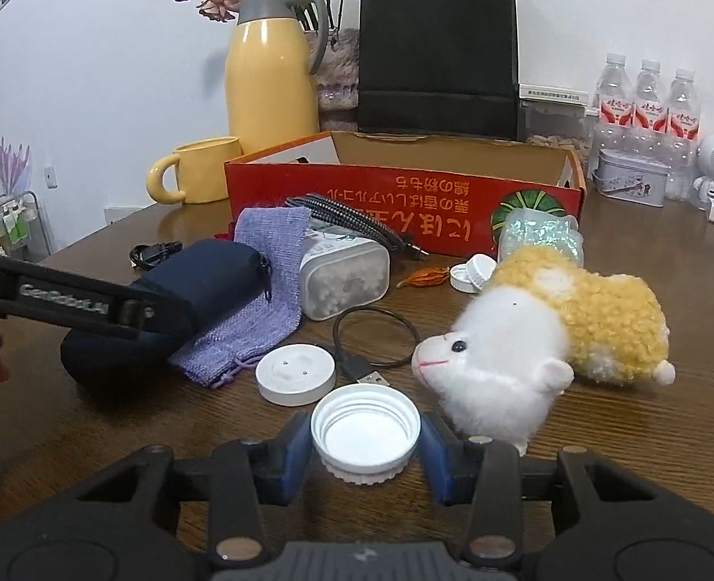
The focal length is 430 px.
**Question:** I'd like the distance from the camera to point <413, 508>. Round it.
**Answer:** About 15 centimetres.

**Question:** I'd like the distance from the camera to point <300, 524>. Round it.
**Answer:** About 14 centimetres.

**Question:** I'd like the distance from the camera to point <330, 76>. Round it.
**Answer:** About 67 centimetres.

**Question:** I'd like the distance from the camera to point <371, 273>. Round it.
**Answer:** About 28 centimetres.

**Question:** I'd like the distance from the camera to point <338, 450>. Round it.
**Answer:** About 13 centimetres.

**Question:** I'd like the distance from the camera to point <65, 234>. Round it.
**Answer:** About 143 centimetres.

**Question:** How far away does point <455, 131> sit from the point where this was shot? Round it.
**Answer:** 63 centimetres, roughly.

**Question:** What's the spatial distance between point <338, 450> and point <455, 131>? Round it.
**Answer:** Looks like 61 centimetres.

